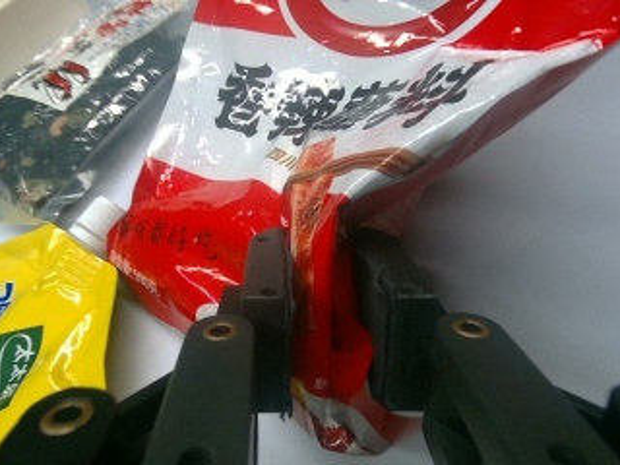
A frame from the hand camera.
Input: How far away from the viewer does the point at (557, 353) sit? (Unit: centimetres) Roughly is fine. Use a full sentence.
Output: The estimated depth of the point at (557, 353) from the camera is 11 centimetres.
Input: depth of the point at (483, 216)
(Unit: centimetres) Roughly is fine. Use a full sentence.
Output: The photo places the point at (483, 216) at a depth of 14 centimetres.
Input: depth of the point at (427, 206)
(Unit: centimetres) Roughly is fine. Use a full sentence.
Output: The camera is separated from the point at (427, 206) by 15 centimetres.
